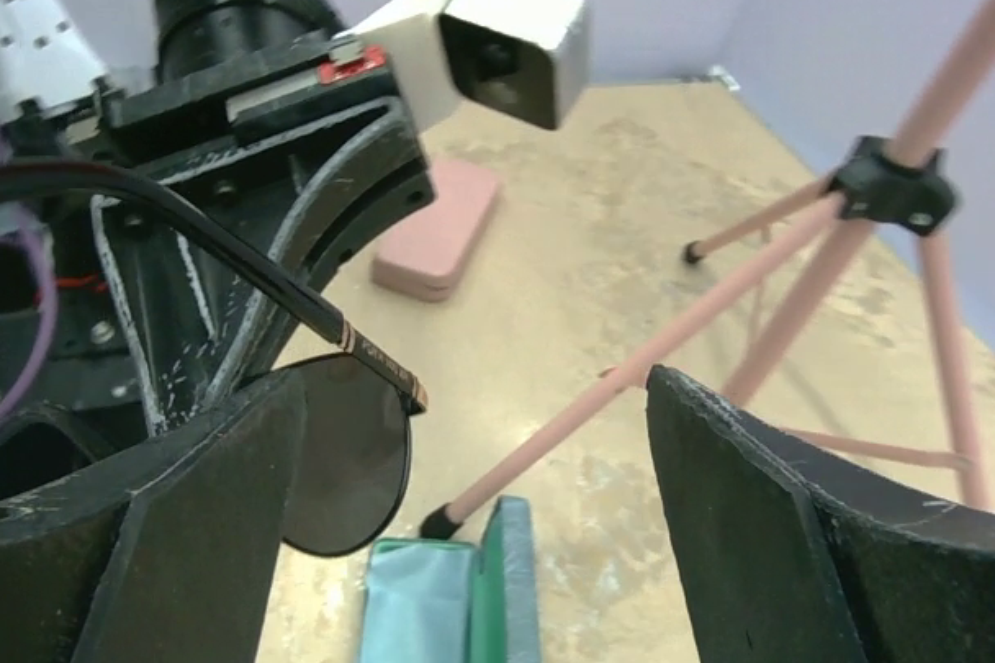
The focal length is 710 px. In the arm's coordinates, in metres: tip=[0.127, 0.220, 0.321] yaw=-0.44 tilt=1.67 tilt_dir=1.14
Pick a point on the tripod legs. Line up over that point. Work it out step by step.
Tripod legs: at (789, 310)
Where the gripper would land: below the picture
Gap right in the picture ≈ 0.210 m
Gap up in the picture ≈ 0.217 m
Picture right, in the arm's axes = (cos(yaw), sin(yaw)) = (cos(-0.44), sin(-0.44)) = (0.905, -0.426)
Picture up, in the arm's axes = (-sin(yaw), cos(yaw)) = (0.426, 0.905)
Move = gap right × picture right + gap up × picture up = 0.210 × (0.905, -0.426) + 0.217 × (0.426, 0.905) = (0.282, 0.107) m
Goal = tip + move = (0.127, 0.220) + (0.282, 0.107) = (0.409, 0.327) m
Distance to move = √(0.282² + 0.107²) = 0.302 m
Already lined up (within 0.02 m)? 0.302 ≥ 0.02, so no
